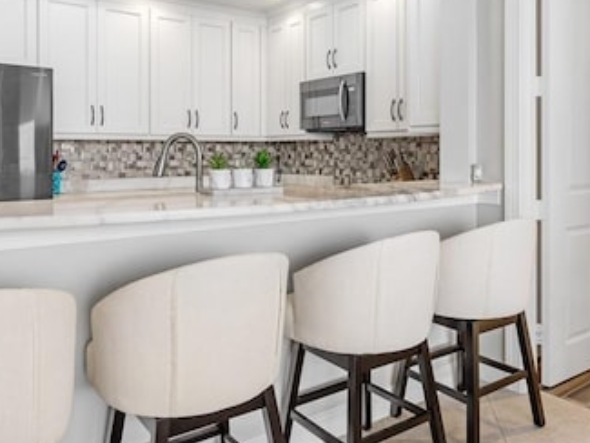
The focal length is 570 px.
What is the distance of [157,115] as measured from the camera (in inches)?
175

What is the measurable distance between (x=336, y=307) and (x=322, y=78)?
280 cm

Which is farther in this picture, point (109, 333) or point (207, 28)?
point (207, 28)

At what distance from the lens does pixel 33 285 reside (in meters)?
1.67

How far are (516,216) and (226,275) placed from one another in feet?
5.54

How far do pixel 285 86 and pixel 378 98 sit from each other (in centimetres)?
119

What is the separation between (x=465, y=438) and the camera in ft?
7.95

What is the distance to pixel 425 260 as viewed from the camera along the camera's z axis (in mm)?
1948

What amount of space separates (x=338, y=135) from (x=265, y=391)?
10.5 feet

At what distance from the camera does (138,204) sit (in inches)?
72.2

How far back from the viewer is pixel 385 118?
3.72 m

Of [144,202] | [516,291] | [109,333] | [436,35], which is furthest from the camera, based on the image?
[436,35]

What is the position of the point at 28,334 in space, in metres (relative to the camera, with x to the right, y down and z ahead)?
(-0.57, 0.24, 1.28)

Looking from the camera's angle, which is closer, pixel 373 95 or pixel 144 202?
pixel 144 202

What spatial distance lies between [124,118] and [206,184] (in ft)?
7.39

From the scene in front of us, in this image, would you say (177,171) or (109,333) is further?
(177,171)

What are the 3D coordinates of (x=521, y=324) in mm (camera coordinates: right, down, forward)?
(972, 430, 2439)

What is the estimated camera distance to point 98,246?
177 centimetres

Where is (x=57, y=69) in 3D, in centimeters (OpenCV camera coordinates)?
(-167, -108, 398)

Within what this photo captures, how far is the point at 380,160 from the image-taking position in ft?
14.3

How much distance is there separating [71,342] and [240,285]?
16.5 inches

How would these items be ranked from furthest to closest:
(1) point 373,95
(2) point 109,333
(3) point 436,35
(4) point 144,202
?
(1) point 373,95, (3) point 436,35, (4) point 144,202, (2) point 109,333

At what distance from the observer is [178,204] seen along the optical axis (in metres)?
1.83
